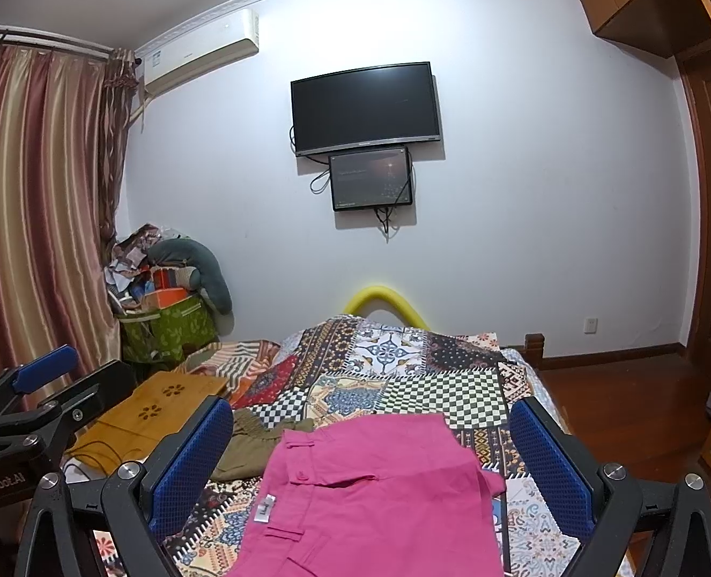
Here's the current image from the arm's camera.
what is distance of the point at column 224, row 64 to the camera
Report lengths in meters.
~1.6m

How far does the point at column 123, row 104 lie from the point of view of this shot? Report lengths in meters.
~1.6m

For this image, determine the depth of the point at column 291, row 237. Report lengths in meters.
~1.8m

Which object, the point at column 200, row 478 or the point at column 351, row 97, has more distance to the camera?
the point at column 351, row 97

